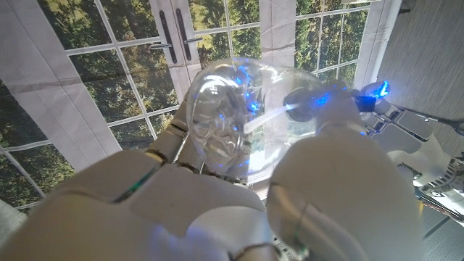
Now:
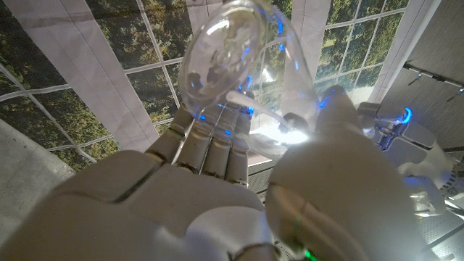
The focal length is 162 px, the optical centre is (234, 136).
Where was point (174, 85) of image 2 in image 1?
[157, 133]
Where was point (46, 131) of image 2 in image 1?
[17, 188]
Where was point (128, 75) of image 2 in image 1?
[111, 128]
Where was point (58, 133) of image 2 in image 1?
[30, 189]
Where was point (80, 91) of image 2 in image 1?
[60, 145]
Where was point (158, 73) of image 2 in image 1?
[141, 124]
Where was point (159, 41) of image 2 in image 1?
[142, 96]
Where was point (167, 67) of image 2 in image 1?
[150, 117]
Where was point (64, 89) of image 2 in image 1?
[43, 145]
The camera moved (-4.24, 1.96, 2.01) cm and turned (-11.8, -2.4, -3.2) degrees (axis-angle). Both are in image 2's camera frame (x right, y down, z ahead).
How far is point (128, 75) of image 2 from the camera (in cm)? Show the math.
Match in image 1: (111, 128)
Lens distortion: small, but non-square pixels can throw off triangulation
Estimated depth: about 50.6 cm
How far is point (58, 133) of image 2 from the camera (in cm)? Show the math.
Match in image 1: (30, 189)
Lens distortion: small
With the camera's turn undone = (30, 189) rotated by (11.8, 2.4, 3.2) degrees = (52, 142)
Disparity in y = 142 - 133 = 9 px, too small to triangulate
Estimated depth: about 55.2 cm
